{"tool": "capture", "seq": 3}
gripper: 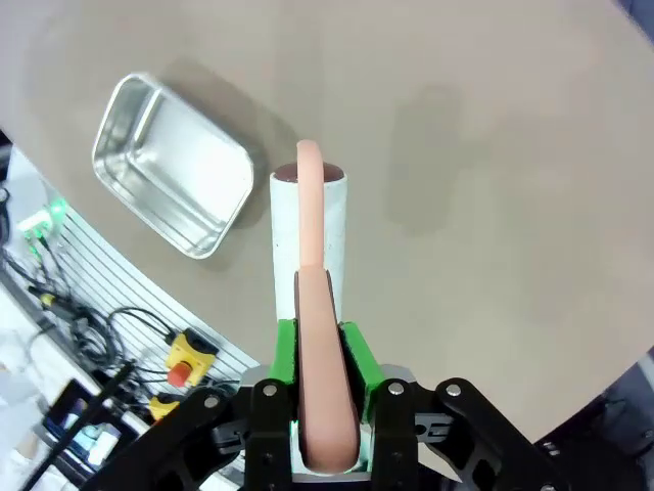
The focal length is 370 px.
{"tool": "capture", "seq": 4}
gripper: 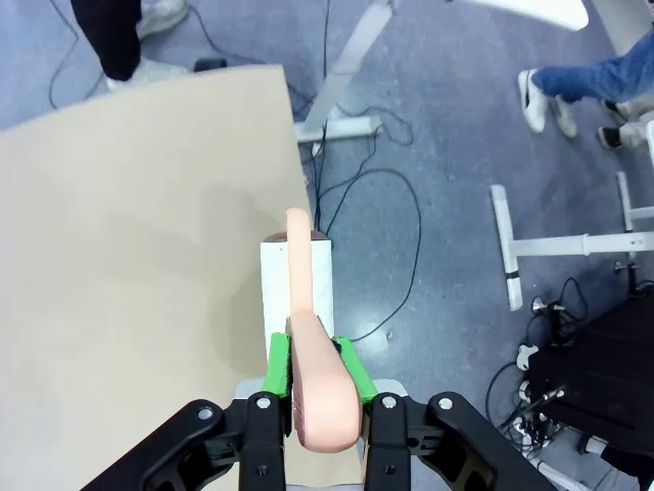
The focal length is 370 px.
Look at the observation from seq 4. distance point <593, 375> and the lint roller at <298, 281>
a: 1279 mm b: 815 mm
a
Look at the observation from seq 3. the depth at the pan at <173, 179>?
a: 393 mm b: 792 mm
a
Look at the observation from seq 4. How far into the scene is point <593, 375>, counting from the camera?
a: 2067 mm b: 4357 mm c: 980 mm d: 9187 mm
c
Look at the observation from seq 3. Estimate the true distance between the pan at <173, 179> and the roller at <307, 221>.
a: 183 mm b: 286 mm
b
